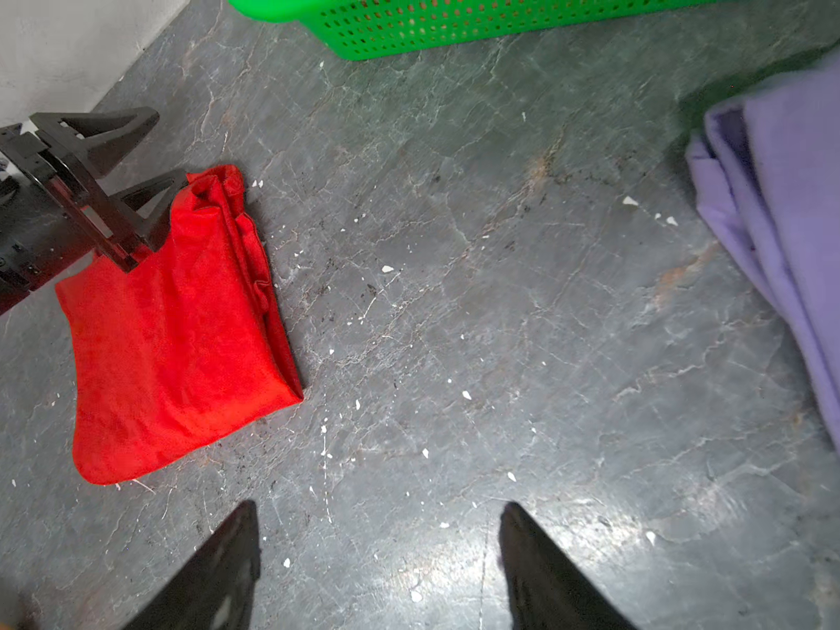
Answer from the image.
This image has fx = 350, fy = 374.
The red cloth @ (x=184, y=359) is out of line with the gripper, and to fix that it must be moved in the image to the right.
Looking at the image, the green basket @ (x=366, y=29) is positioned relative to the red cloth @ (x=184, y=359) in this vertical direction: up.
Since the red cloth @ (x=184, y=359) won't move, the green basket @ (x=366, y=29) must go to the left in the image to meet it.
